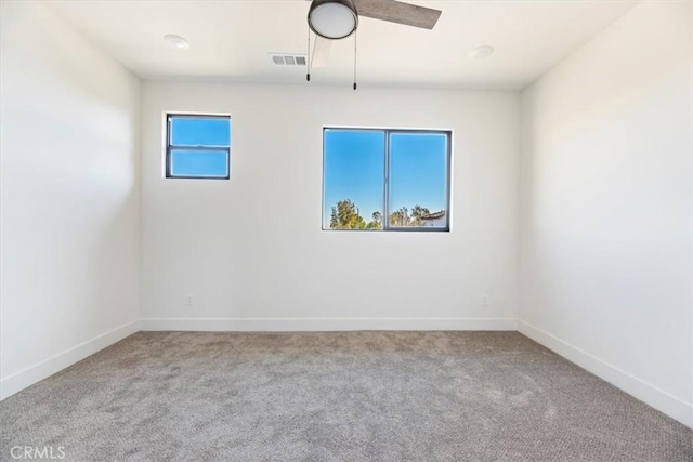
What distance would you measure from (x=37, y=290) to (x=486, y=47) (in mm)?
4081

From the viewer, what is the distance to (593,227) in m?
2.71

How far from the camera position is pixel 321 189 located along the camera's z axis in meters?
3.71

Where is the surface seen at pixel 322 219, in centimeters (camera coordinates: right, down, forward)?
(-28, -14, 373)

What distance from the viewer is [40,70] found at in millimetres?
2402

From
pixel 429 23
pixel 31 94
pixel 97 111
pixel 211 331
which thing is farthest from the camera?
pixel 211 331

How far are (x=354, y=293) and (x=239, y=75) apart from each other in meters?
2.69

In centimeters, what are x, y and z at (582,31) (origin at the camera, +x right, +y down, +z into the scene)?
(189, -160, 261)

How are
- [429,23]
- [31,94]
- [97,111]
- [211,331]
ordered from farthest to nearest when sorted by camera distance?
[211,331], [97,111], [31,94], [429,23]

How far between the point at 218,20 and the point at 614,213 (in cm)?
342

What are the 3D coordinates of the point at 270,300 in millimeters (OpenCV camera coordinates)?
(-868, 788, 3691)

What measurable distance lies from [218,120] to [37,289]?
2.32 m

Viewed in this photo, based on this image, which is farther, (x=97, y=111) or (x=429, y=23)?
(x=97, y=111)

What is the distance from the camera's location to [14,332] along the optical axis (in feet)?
7.29

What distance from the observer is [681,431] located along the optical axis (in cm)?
190

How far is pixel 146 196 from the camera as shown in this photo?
363 centimetres

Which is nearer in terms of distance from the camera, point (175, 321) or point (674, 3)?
point (674, 3)

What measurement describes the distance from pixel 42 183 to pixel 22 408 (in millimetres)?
1540

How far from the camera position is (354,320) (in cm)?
372

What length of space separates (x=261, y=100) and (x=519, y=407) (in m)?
3.70

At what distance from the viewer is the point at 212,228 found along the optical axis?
366 cm

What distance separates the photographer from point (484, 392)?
2.33m

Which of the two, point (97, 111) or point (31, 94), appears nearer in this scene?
point (31, 94)
